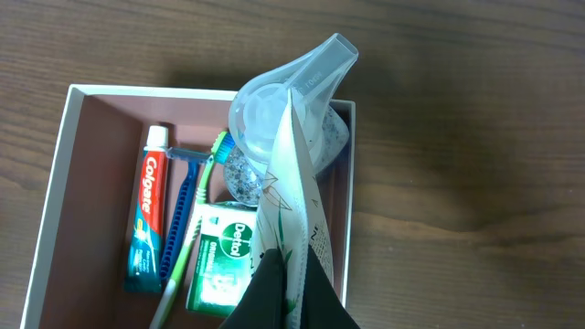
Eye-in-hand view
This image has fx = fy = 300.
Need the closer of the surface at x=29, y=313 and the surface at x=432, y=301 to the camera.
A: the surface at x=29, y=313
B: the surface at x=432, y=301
A
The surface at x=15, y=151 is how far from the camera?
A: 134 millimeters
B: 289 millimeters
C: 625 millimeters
B
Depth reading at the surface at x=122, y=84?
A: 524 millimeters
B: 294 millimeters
B
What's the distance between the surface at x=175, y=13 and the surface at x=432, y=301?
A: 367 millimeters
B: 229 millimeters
A
